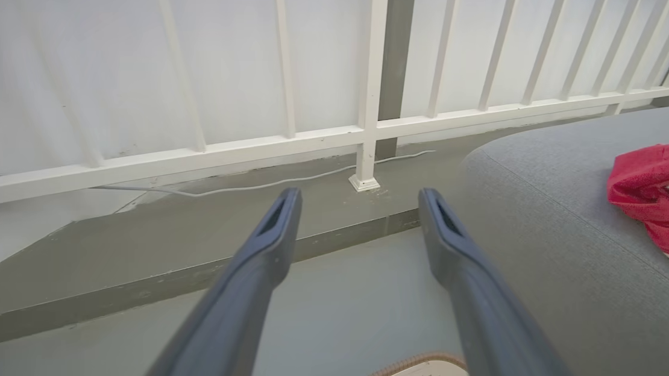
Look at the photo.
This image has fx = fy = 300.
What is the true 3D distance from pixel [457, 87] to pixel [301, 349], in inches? ~40.1 inches
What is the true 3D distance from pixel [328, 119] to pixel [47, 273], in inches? ~31.5 inches
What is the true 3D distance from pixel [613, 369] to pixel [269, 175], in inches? ~32.9 inches
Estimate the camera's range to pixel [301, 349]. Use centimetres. Depth: 56.0 centimetres.
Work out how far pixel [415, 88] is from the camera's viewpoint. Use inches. I'd say 40.3 inches.
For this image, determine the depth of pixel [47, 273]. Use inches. Pixel [47, 273] sits about 23.6 inches away.
